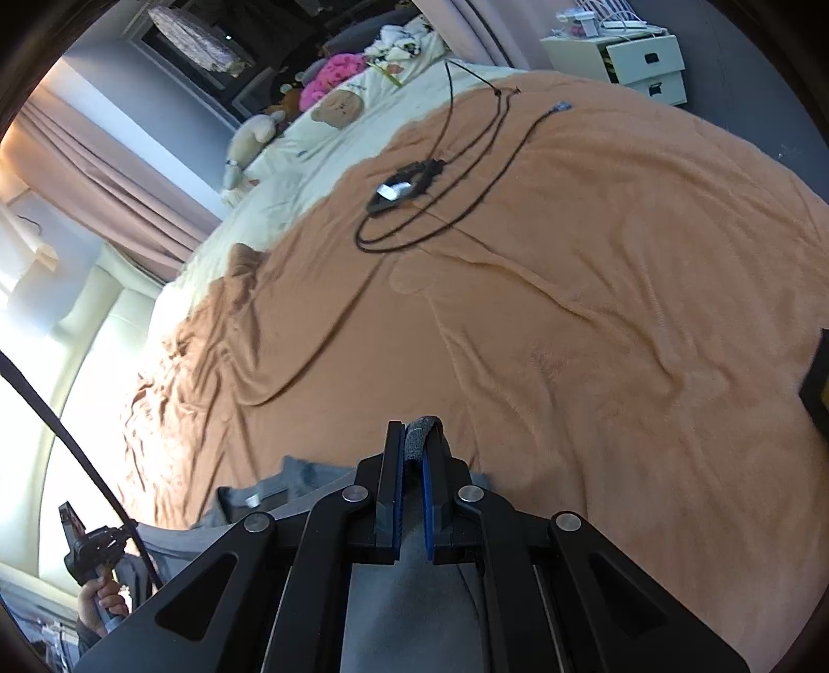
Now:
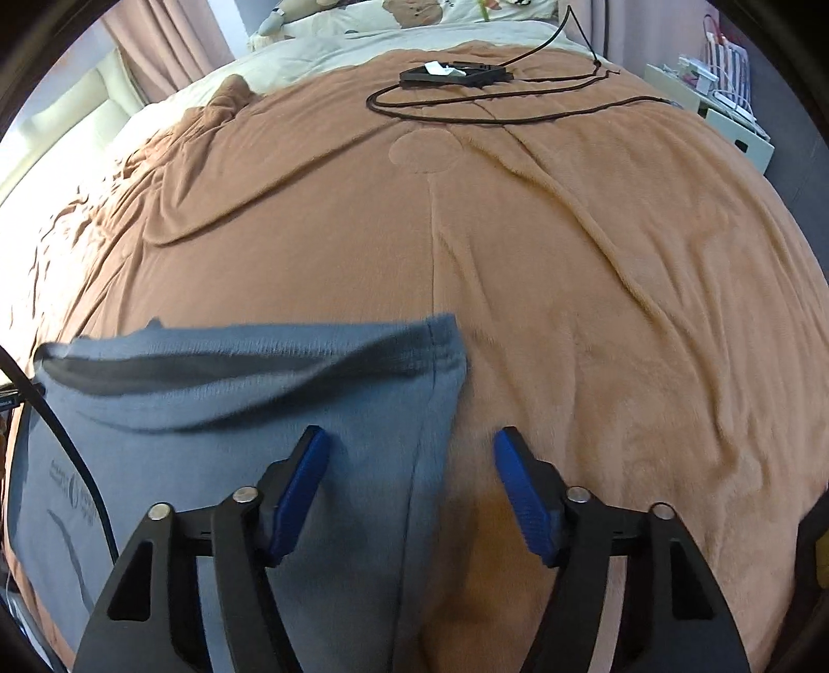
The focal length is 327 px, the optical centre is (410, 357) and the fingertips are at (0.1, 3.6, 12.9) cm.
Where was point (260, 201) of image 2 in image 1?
[323, 351]
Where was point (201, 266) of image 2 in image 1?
[302, 411]
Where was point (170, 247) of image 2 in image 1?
[267, 404]
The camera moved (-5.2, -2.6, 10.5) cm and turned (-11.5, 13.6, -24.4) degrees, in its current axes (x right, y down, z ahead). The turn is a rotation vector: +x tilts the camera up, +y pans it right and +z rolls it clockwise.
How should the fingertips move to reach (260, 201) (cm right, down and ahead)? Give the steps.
In image 1: (323, 351)
Lens distortion: too large to triangulate
Depth ≈ 20.5 cm
Right of the camera ≈ -11.2 cm
Down from the camera ≈ -11.7 cm
Offset = (right, down, depth) − fingertips = (-11.2, -11.7, 20.5) − (0.1, 3.6, 12.9) = (-11.3, -15.3, 7.6) cm
Between the fingers? no
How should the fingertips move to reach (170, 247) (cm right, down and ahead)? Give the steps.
In image 1: (267, 404)
Lens distortion: too large to triangulate
Depth ≈ 21.3 cm
Right of the camera ≈ -20.7 cm
Down from the camera ≈ -9.5 cm
Offset = (right, down, depth) − fingertips = (-20.7, -9.5, 21.3) − (0.1, 3.6, 12.9) = (-20.8, -13.1, 8.4) cm
Between the fingers? no
